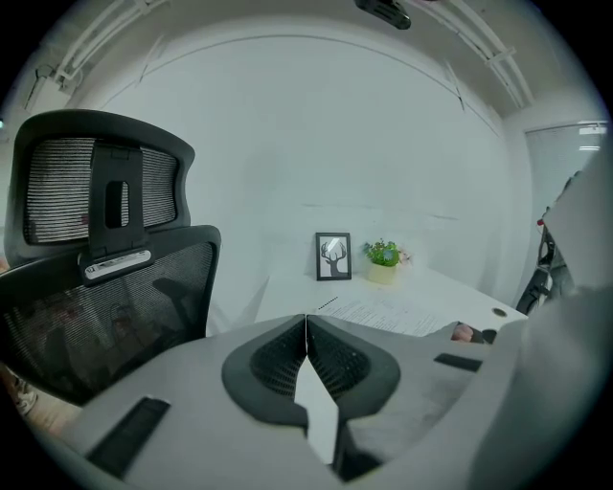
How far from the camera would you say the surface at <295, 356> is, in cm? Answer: 8.7 cm
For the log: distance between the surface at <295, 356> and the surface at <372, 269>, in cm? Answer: 58.2 cm
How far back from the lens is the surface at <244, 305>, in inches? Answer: 25.5 in
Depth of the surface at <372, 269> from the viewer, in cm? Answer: 58.7 cm
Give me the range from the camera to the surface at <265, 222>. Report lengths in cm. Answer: 59.9 cm
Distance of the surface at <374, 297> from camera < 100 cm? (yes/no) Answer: yes
